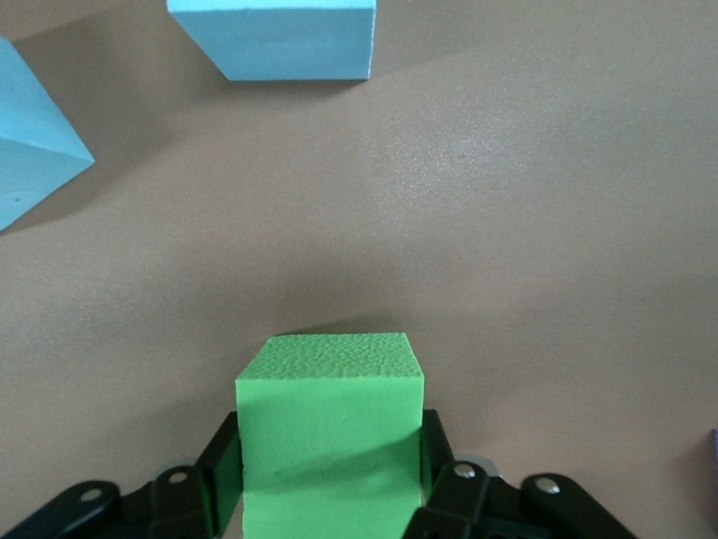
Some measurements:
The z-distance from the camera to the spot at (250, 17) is 13.1cm.
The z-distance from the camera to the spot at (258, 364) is 15.1cm.
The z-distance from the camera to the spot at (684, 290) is 19.5cm.
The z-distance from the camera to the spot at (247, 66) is 16.6cm.
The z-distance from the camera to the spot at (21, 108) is 15.8cm.
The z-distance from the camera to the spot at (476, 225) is 19.1cm.
